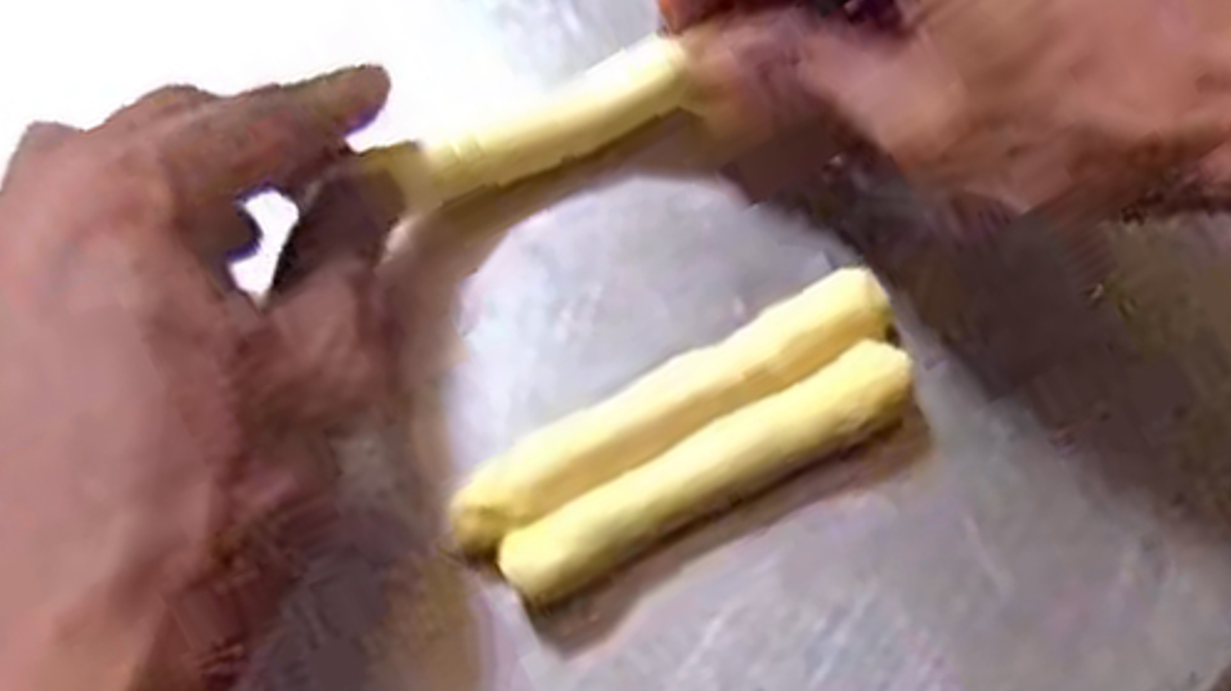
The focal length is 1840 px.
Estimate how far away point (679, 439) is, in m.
0.41
